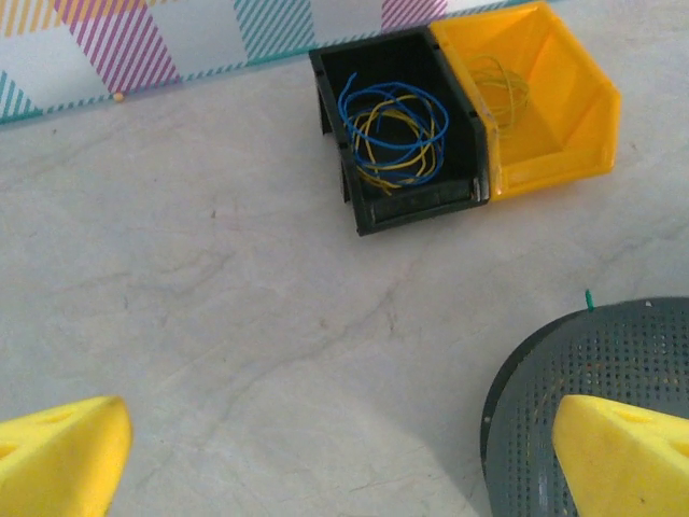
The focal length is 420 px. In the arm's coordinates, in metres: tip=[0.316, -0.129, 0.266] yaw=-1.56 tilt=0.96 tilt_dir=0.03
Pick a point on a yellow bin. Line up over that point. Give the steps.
Yellow bin: pixel (556, 134)
Going straight down, the gripper lands at: (352, 471)
Offset right in the image ≈ 0.216 m
Offset up in the image ≈ 0.308 m
Image right, in the arm's axes = (cos(yaw), sin(yaw)) = (cos(-1.56), sin(-1.56)) = (0.011, -1.000)
Image up, in the arm's axes = (-sin(yaw), cos(yaw)) = (1.000, 0.011)
Move = offset right × image right + offset up × image up = 0.216 × (0.011, -1.000) + 0.308 × (1.000, 0.011) = (0.310, -0.213) m
Target = tip + move = (0.316, -0.129) + (0.310, -0.213) = (0.626, -0.342) m
Length of the move = √(0.310² + (-0.213)²) = 0.376 m
Already lined up (within 0.02 m)? 0.376 ≥ 0.02, so no
